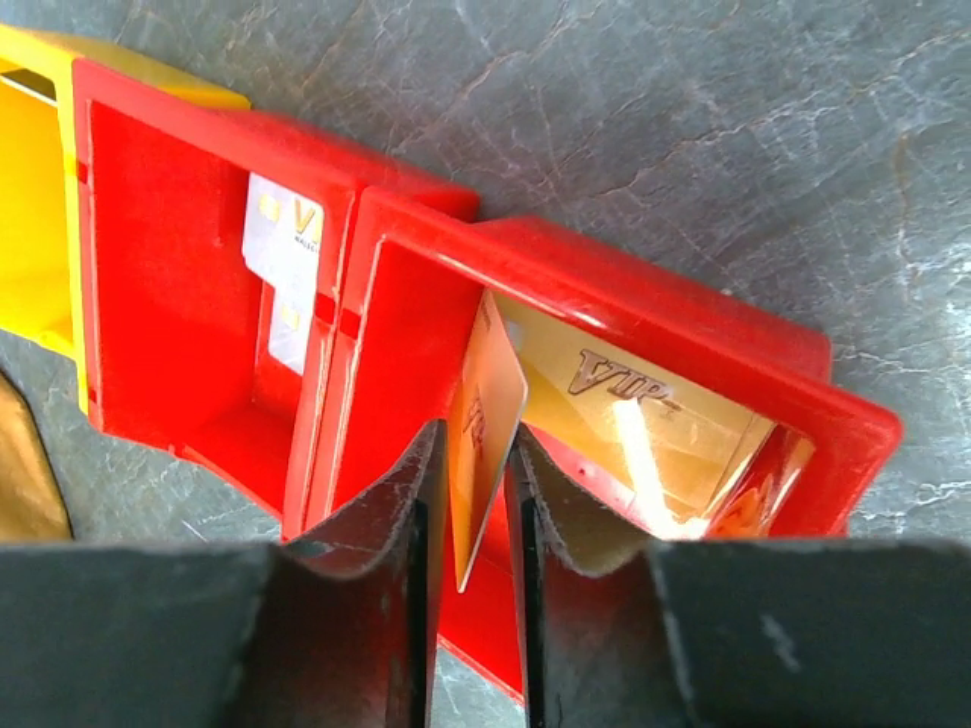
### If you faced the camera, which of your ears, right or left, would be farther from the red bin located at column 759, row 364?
Right.

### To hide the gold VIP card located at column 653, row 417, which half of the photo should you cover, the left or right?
Right.

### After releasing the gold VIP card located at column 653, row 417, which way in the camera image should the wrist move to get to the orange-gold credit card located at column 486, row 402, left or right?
Left.

